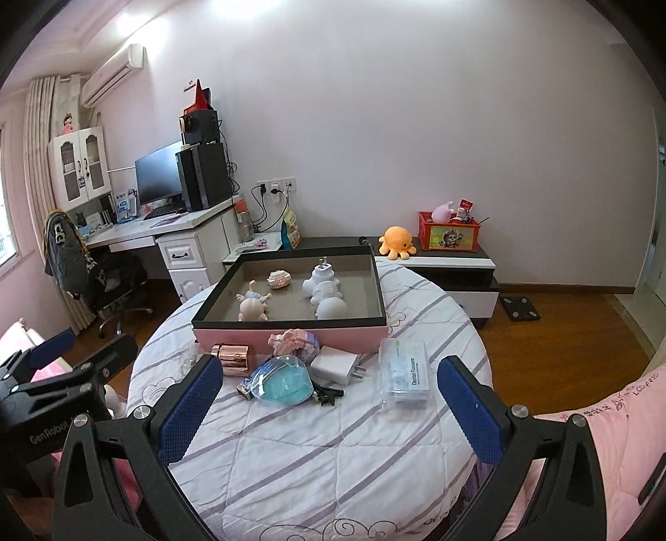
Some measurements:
the point at (272, 203) distance from lens ... 153cm.
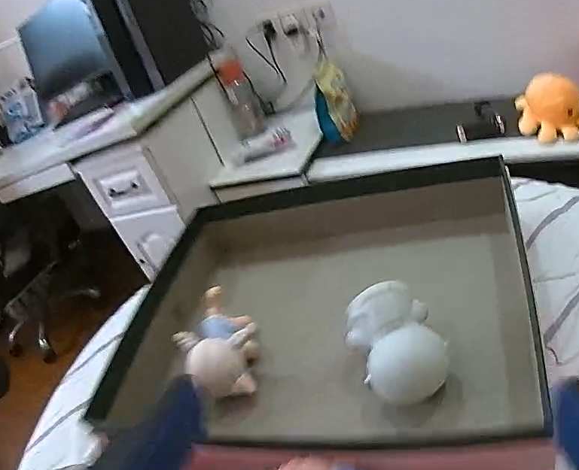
the point at (14, 131) distance from lens ... 202cm.
